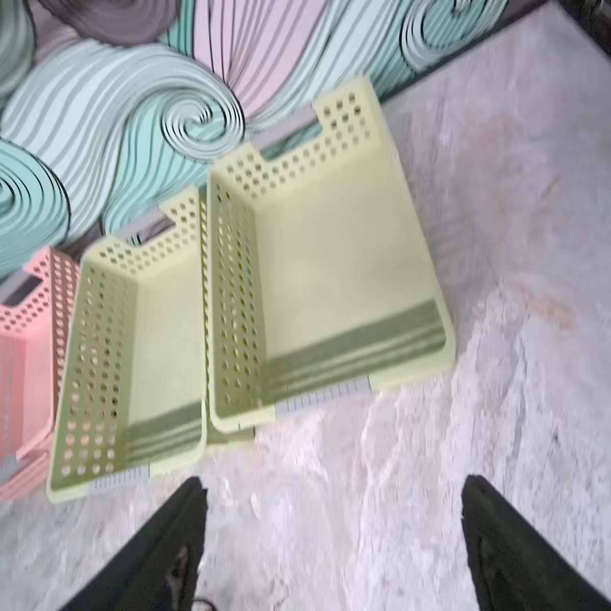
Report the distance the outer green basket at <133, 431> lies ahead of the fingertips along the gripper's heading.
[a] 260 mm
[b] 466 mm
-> a
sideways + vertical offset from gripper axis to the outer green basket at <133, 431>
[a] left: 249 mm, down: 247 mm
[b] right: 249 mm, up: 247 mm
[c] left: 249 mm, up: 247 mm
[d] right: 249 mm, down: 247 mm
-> a
